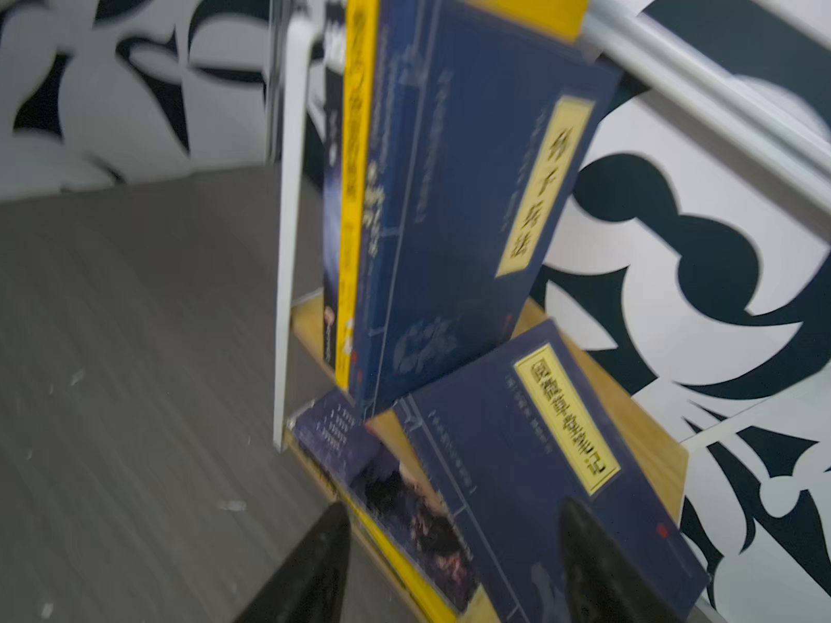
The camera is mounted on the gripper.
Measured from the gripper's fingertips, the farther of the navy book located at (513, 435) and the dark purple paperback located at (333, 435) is the dark purple paperback.
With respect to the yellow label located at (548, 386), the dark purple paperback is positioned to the left in the frame.
